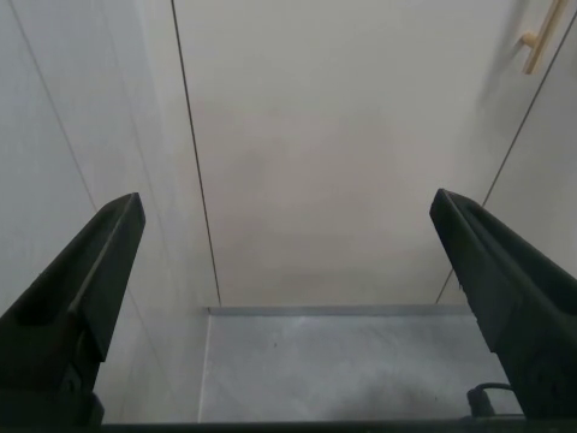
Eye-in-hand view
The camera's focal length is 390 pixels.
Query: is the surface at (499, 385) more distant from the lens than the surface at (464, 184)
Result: yes
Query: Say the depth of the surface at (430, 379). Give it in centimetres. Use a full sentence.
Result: The surface at (430, 379) is at a depth of 70.3 cm.
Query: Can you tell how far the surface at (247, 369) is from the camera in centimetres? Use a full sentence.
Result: The surface at (247, 369) appears at a camera distance of 68.3 cm.
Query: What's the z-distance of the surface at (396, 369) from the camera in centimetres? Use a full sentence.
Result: Relative to the camera, the surface at (396, 369) sits at a depth of 70.9 cm.
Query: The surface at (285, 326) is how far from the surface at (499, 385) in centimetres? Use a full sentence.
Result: The direct distance between the surface at (499, 385) and the surface at (285, 326) works out to 37.9 cm.
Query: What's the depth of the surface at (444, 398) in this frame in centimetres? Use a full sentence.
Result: The surface at (444, 398) lies at roughly 68.3 cm from the camera.
